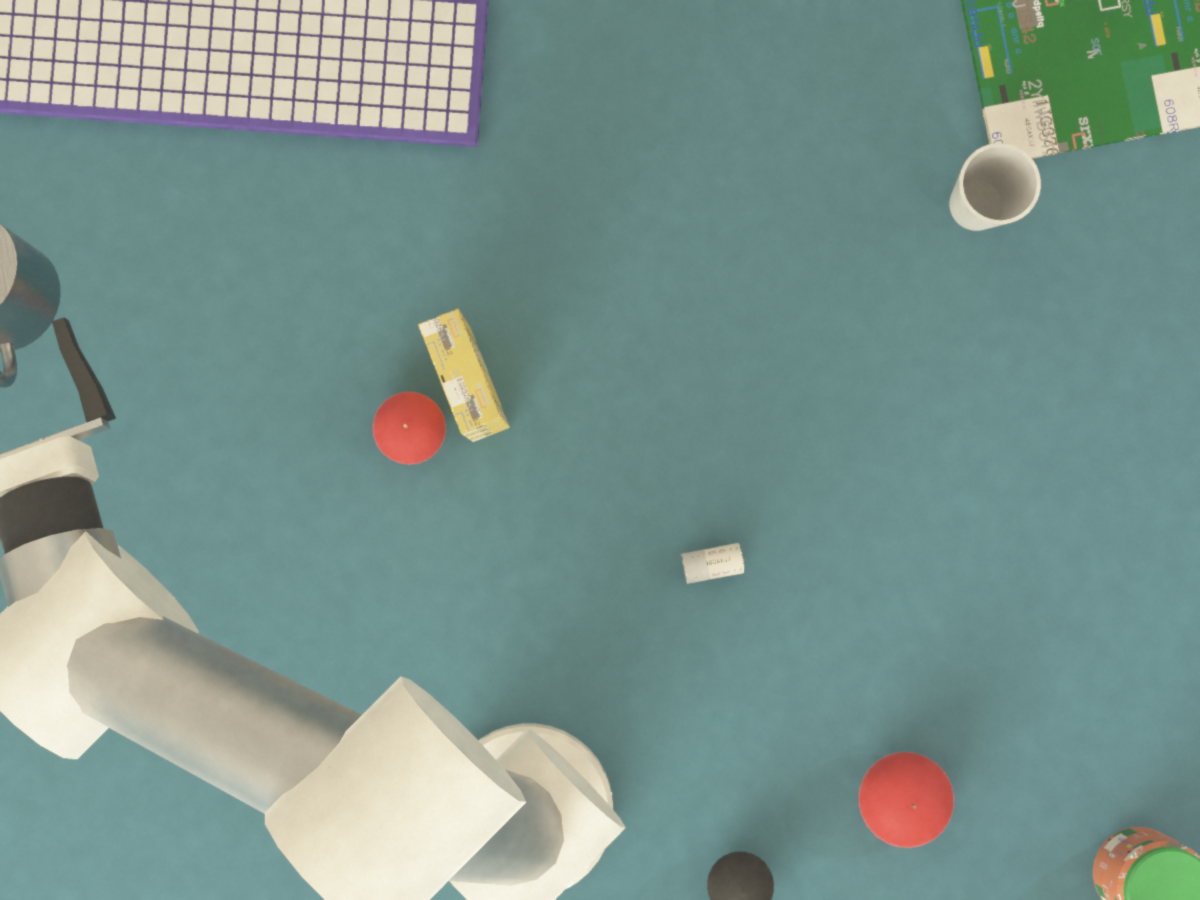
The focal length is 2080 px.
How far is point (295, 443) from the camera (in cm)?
179.7
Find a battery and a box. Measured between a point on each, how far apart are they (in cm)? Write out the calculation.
Battery: pixel (713, 563), depth ≈ 176.7 cm
Box: pixel (463, 375), depth ≈ 163.7 cm
Gap across the image ≈ 25.6 cm
Depth gap = 176.7 − 163.7 = 13.0 cm
Straight-line distance = √(gap across the image² + depth gap²) = √(25.6² + 13.0²) = 28.7 cm
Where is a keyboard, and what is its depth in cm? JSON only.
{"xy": [252, 65], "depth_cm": 179.5}
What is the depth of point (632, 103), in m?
1.808
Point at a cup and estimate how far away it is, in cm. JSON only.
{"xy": [995, 187], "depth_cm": 179.9}
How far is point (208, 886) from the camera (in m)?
1.782
